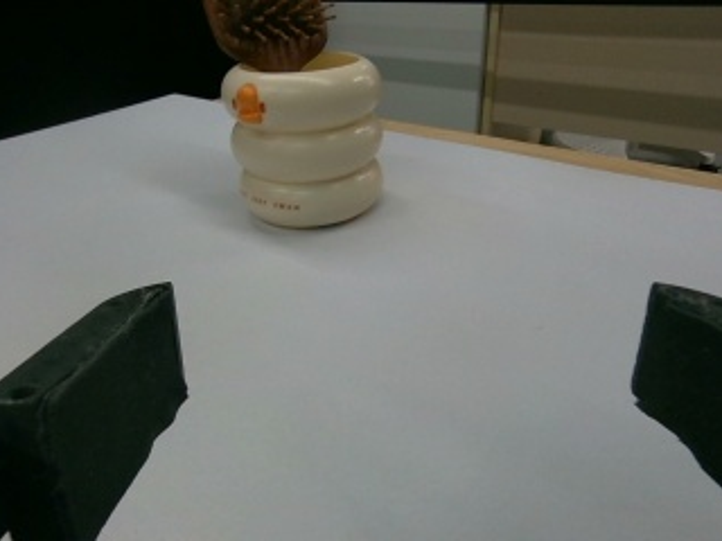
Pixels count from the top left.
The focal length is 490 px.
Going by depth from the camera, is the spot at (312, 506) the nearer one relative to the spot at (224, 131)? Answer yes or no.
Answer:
yes
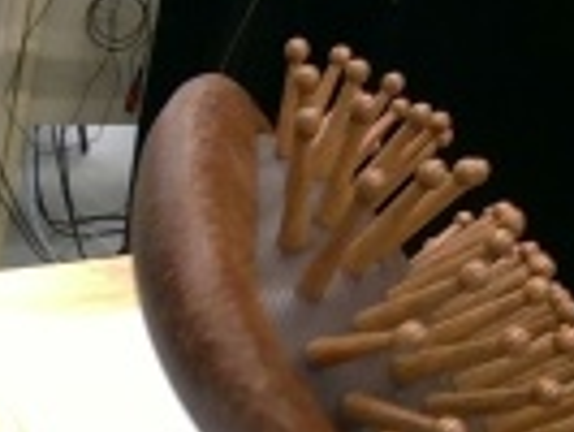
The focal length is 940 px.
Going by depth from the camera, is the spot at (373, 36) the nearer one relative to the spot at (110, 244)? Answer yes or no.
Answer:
yes
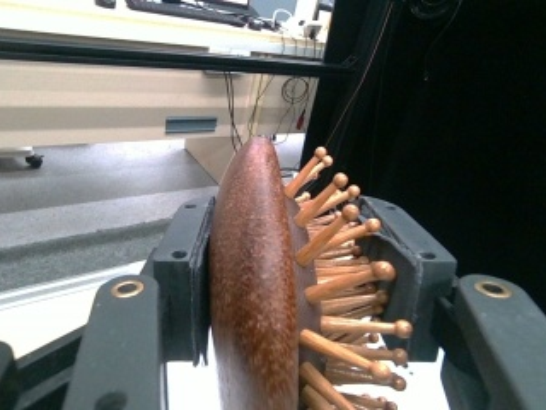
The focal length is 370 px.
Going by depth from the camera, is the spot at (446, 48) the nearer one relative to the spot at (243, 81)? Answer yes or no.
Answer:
yes
